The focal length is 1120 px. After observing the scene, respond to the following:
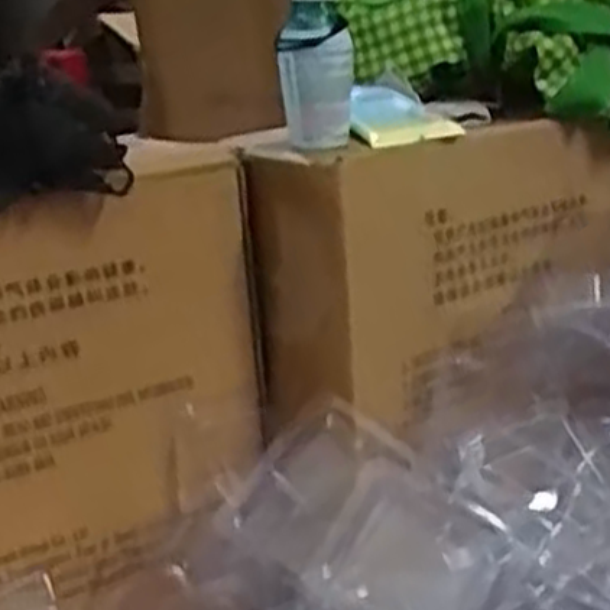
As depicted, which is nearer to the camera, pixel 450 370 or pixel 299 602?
pixel 299 602

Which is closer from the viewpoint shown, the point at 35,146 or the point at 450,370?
the point at 35,146

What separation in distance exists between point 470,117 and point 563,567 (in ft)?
0.921

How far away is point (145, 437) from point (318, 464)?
0.098 meters

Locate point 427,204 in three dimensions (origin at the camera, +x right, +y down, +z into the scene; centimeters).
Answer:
(6.8, -5.5, 62.1)

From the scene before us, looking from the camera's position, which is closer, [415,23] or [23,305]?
[23,305]

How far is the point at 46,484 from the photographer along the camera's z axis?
0.584 meters

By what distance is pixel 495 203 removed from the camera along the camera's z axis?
66.2 centimetres

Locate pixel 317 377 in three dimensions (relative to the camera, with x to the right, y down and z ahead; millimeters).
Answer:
(7, 40, 612)

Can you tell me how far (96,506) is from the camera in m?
0.600

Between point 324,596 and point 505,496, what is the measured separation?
0.397 feet

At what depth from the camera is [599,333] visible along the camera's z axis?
0.678 m

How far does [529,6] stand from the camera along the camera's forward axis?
686 millimetres

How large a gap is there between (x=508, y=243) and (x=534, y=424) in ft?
0.445

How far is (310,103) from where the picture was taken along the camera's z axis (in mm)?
613

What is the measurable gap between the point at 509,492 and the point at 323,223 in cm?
17.8

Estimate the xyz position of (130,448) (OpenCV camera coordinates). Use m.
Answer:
(-0.093, 0.078, 0.607)

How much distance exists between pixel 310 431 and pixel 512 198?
8.03 inches

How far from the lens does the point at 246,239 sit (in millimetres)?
604

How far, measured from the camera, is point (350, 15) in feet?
2.375

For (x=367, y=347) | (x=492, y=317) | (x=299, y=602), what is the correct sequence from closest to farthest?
(x=299, y=602) < (x=367, y=347) < (x=492, y=317)

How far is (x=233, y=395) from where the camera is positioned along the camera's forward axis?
0.626 m

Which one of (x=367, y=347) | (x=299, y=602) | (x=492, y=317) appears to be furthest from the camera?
(x=492, y=317)
